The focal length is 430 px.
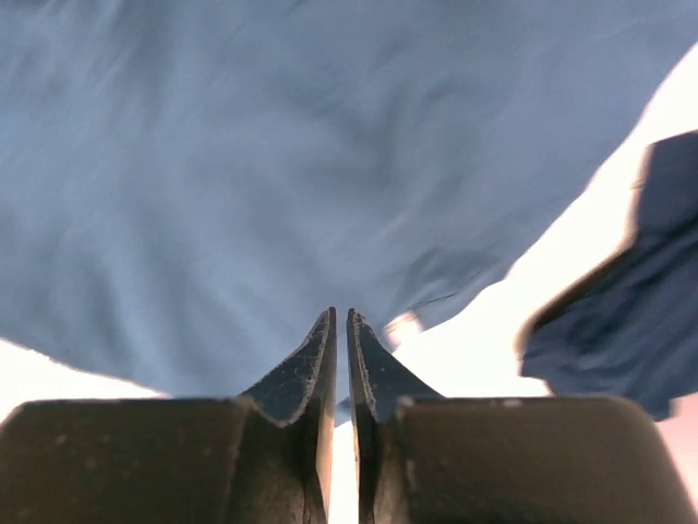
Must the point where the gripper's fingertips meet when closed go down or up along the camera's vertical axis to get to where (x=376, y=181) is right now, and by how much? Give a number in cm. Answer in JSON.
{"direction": "up", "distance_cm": 6.0}

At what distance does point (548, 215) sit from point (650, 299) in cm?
8.9

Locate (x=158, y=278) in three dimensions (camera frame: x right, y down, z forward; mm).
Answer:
(-89, 8, 201)

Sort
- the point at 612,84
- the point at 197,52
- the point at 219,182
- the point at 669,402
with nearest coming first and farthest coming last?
the point at 197,52, the point at 219,182, the point at 612,84, the point at 669,402

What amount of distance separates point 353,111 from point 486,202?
0.095 meters

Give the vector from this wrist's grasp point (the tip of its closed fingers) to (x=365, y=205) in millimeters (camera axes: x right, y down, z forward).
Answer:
(11, -49, 63)

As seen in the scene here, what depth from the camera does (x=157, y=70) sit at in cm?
15.3

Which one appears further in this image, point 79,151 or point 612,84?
point 612,84

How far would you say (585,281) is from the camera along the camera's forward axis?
302mm

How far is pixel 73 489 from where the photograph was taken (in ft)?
0.098

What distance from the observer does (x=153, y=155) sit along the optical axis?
16.9 cm

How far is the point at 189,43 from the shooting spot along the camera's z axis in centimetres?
15.1

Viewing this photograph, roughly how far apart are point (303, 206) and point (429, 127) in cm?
6.9

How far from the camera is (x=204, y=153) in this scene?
0.174 metres

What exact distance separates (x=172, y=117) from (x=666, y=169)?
274 mm

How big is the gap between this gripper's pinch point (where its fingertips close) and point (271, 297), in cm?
8.7

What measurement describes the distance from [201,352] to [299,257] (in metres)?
0.078

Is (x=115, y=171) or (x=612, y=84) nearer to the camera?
(x=115, y=171)

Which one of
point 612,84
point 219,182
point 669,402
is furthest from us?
point 669,402

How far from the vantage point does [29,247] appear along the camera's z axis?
17.4cm

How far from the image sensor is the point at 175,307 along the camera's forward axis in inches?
8.36

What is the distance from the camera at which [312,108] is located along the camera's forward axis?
0.177 meters

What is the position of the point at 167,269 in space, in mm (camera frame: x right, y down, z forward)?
(-84, 3, 199)

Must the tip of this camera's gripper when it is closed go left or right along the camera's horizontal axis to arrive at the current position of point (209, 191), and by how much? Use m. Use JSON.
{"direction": "left", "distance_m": 0.057}

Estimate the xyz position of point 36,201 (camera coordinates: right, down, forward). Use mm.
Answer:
(-122, -24, 165)

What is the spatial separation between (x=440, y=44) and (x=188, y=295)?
16.3cm

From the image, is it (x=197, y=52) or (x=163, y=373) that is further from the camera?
(x=163, y=373)
